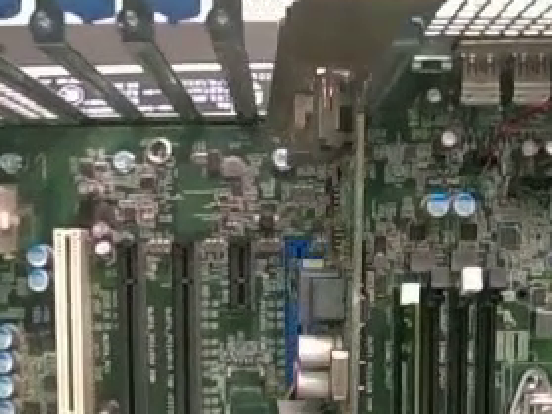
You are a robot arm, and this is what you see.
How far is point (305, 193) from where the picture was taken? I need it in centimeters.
29.1 centimeters
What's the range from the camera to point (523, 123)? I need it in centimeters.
28.8 centimeters
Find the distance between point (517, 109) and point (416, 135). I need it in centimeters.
3.7 centimeters
